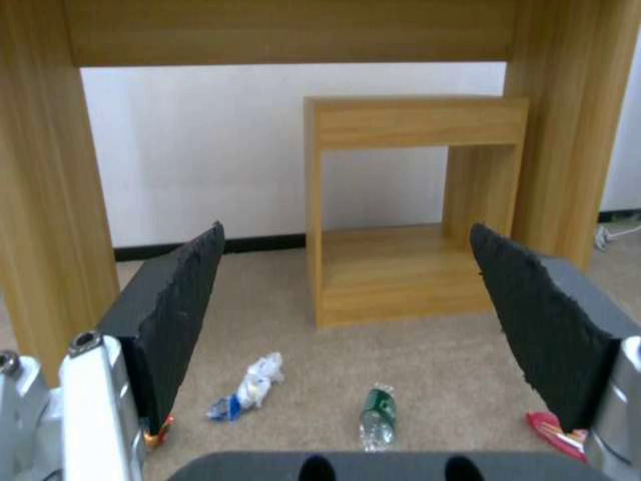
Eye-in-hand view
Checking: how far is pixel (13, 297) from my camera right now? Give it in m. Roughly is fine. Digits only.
0.66
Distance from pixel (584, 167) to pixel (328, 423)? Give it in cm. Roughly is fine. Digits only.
78
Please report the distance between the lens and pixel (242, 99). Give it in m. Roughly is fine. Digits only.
1.24
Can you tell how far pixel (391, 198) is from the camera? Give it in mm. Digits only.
1383
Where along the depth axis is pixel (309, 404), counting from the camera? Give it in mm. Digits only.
721
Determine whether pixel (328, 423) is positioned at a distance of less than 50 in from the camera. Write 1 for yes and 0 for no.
1
